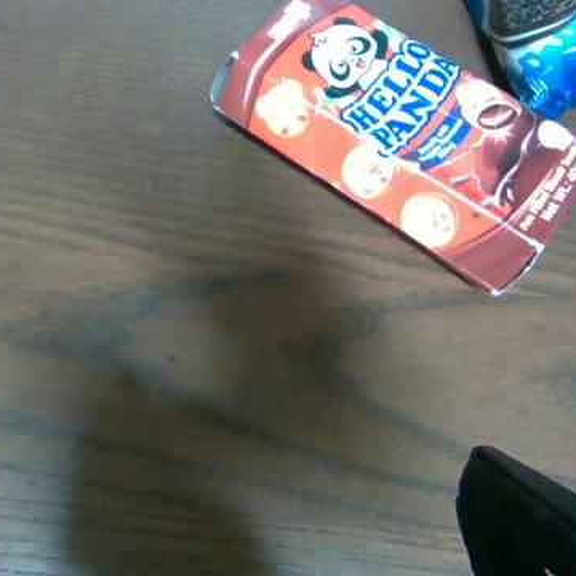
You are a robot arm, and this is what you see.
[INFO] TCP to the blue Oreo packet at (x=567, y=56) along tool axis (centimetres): 17.5
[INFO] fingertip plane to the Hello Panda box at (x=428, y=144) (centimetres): 13.2
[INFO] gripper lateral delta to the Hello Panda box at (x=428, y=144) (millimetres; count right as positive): +81
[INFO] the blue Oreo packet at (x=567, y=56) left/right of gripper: right
